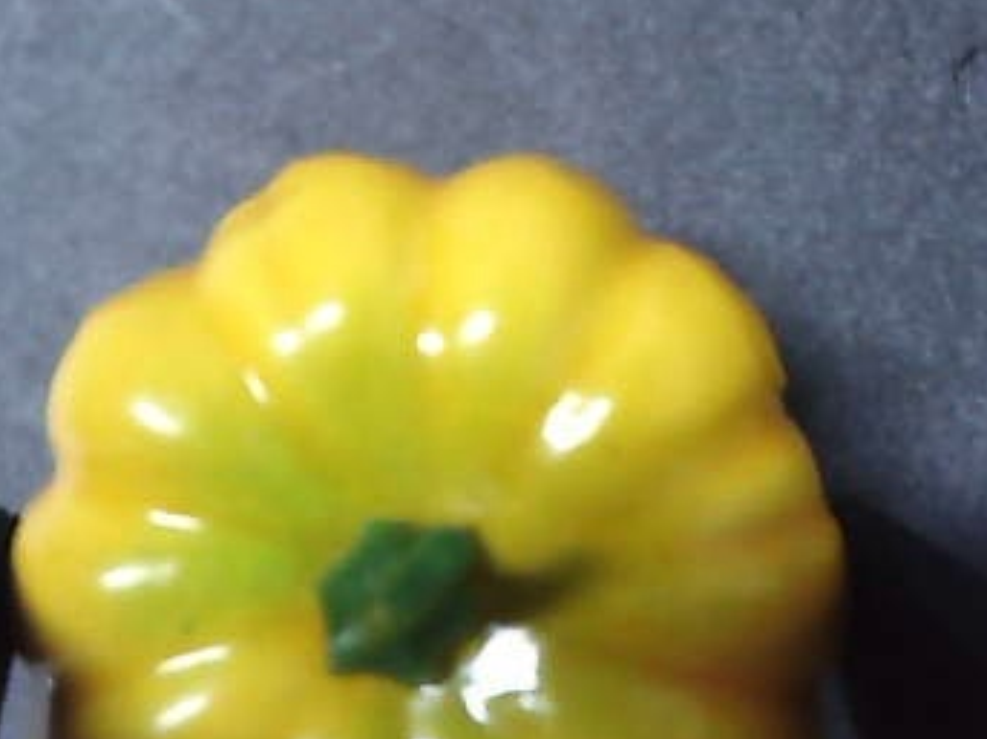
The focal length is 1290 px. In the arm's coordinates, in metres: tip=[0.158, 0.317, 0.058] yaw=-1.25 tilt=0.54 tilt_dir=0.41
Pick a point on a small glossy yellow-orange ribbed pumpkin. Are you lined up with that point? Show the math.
Small glossy yellow-orange ribbed pumpkin: pixel (427, 530)
Going straight down, the gripper lands at: (430, 549)
Error right in the picture ~ 0.001 m
Error up in the picture ~ 0.003 m
Picture right, in the arm's axes = (cos(yaw), sin(yaw)) = (cos(-1.25), sin(-1.25)) = (0.315, -0.949)
Picture up, in the arm's axes = (-sin(yaw), cos(yaw)) = (0.949, 0.315)
Move = error right * picture right + error up * picture up = 0.001 * (0.315, -0.949) + 0.003 * (0.949, 0.315) = (0.003, 0.000) m
New position = tip + move = (0.158, 0.317) + (0.003, 0.000) = (0.161, 0.317) m
Distance to move = sqrt(0.003**2 + 0.000**2) = 0.003 m
Lined up (within 0.02 m)? 0.003 < 0.02, so yes
